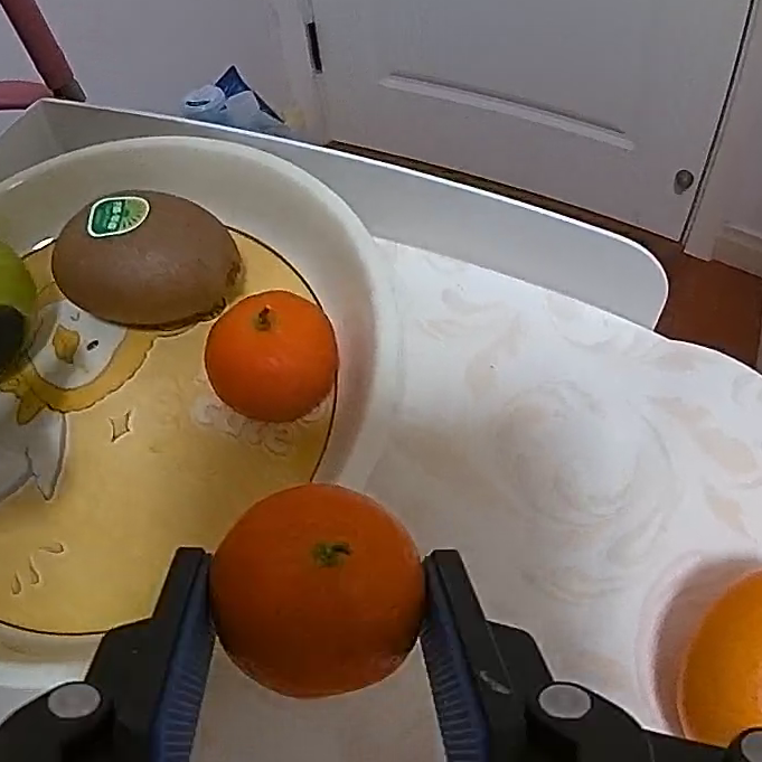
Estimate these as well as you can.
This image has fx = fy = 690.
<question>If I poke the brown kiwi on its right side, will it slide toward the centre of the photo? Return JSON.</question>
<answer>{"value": "no"}</answer>
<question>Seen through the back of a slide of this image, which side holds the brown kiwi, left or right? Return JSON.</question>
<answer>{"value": "right"}</answer>
